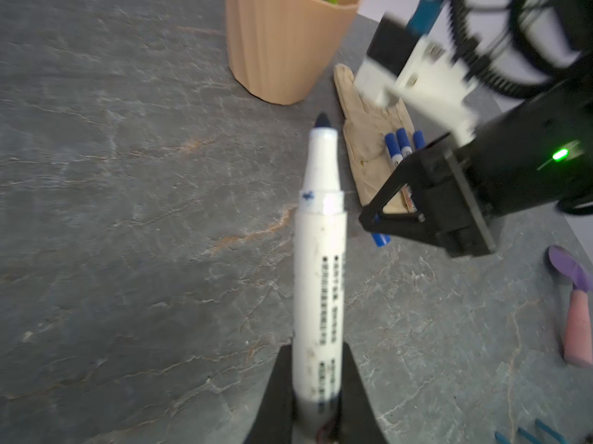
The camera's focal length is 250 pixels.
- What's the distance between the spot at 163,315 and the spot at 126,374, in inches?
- 1.5 inches
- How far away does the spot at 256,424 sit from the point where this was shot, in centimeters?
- 6.4 centimeters
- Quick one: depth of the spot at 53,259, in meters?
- 0.181 meters
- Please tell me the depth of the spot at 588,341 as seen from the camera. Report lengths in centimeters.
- 30.4 centimeters
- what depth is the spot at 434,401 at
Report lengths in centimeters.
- 23.2 centimeters
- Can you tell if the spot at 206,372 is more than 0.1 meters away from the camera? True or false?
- true
